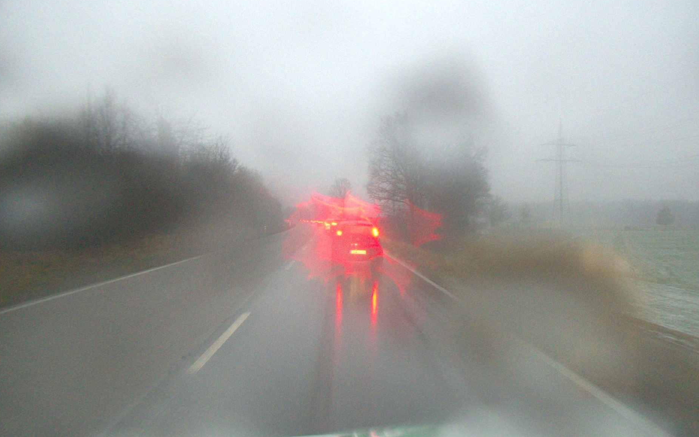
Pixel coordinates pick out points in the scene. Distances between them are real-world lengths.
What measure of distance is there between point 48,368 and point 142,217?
26.1 metres

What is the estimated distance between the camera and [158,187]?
35.3 metres

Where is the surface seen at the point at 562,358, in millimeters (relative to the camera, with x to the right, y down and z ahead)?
(2435, 1518, 6918)

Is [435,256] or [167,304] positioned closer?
[167,304]

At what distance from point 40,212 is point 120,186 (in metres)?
8.88

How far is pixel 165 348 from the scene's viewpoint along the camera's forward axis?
7.19 m

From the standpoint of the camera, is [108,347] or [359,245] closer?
[108,347]

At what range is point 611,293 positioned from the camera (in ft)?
115

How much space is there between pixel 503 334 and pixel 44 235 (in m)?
18.1

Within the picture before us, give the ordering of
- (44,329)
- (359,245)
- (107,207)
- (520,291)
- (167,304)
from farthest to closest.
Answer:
(107,207), (359,245), (520,291), (167,304), (44,329)

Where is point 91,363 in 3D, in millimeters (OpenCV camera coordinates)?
(-2758, 1473, 6540)

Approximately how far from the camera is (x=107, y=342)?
24.9ft

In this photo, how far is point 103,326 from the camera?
27.6 feet

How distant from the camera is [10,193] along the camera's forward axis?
1884 cm

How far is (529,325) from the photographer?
8.89m

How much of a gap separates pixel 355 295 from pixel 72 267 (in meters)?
8.35

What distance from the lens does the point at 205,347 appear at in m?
7.11

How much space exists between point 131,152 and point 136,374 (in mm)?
28138

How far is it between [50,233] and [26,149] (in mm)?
2857

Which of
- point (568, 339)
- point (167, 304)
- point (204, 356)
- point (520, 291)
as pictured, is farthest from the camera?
point (520, 291)

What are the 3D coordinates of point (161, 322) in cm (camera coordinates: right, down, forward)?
(-278, 146, 903)

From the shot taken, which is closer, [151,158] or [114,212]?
[114,212]

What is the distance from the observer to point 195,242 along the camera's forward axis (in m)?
35.6
